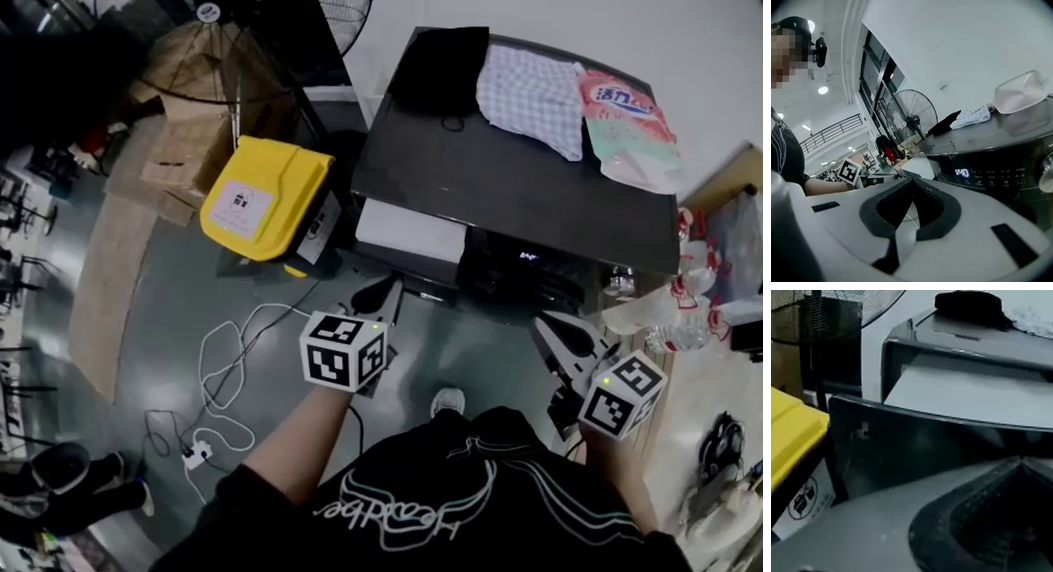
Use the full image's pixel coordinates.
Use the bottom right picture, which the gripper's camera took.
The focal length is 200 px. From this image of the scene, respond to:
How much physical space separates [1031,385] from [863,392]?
3.319ft

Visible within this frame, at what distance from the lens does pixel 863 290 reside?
2.305ft

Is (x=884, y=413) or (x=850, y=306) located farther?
(x=850, y=306)

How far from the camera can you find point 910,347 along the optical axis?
187 mm

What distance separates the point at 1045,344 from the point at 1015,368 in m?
0.143

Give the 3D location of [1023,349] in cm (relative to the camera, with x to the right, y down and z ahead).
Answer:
(12.7, -9.4, 19.8)

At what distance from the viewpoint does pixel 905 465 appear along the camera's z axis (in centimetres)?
15.0

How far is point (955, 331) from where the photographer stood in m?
0.256

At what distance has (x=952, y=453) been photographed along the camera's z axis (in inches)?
5.13

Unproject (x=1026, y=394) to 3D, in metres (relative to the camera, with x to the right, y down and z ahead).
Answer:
(0.105, -0.030, 0.167)

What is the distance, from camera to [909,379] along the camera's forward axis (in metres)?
0.200

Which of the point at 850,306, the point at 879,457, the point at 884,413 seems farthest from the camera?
the point at 850,306

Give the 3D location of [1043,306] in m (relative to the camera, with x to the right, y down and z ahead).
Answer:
(0.558, -0.559, 0.640)

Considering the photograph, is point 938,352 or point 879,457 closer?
point 879,457

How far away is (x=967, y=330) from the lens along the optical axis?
27.2 centimetres

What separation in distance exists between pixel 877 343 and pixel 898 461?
0.900m

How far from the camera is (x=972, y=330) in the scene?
0.907ft

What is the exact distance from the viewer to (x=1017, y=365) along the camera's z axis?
164 millimetres

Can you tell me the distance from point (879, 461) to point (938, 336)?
5.78 inches

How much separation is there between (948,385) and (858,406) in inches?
3.47

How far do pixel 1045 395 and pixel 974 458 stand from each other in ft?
0.344

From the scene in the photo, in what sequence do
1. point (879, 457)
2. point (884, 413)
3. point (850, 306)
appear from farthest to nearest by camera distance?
1. point (850, 306)
2. point (879, 457)
3. point (884, 413)

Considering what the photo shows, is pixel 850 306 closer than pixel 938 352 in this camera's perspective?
No
